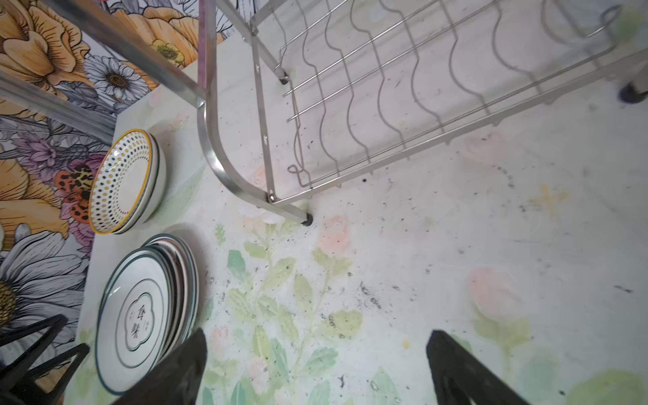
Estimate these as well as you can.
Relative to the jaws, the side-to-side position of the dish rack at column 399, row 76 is 105 millimetres right.
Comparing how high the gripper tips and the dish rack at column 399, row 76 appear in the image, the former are lower.
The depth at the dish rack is 279 millimetres.
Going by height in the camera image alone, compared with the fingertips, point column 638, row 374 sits lower.
